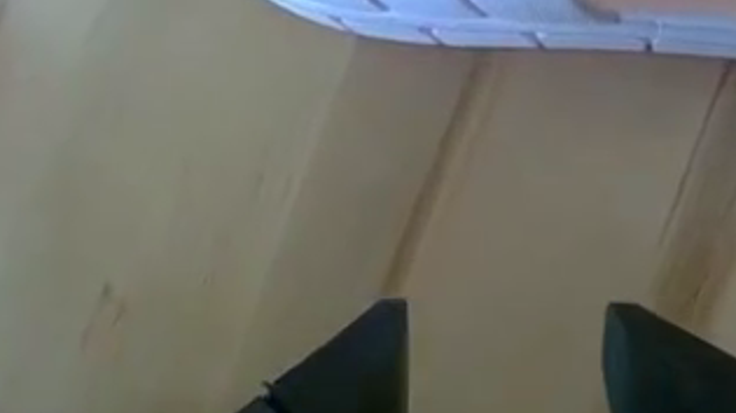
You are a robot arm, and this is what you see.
I need the actual distance from the spot at pixel (671, 369) to the spot at pixel (120, 141), not the on-screen one. [centimetres] No need to be exact. Number only.
18

How far off is the spot at pixel (283, 323) from whoever took this picture? [centimetres] No need to be exact. Number only.
20

Is the gap between the camera and the spot at pixel (671, 369) smaller than 19 centimetres? Return a boolean.
True

Between the spot at pixel (120, 141) and the spot at pixel (711, 302), which is further from where the shot was taken?
spot at pixel (120, 141)

What distance is there between the spot at pixel (297, 302) and the spot at pixel (711, 302)? [centimetres] No need to be exact. Number only.
10

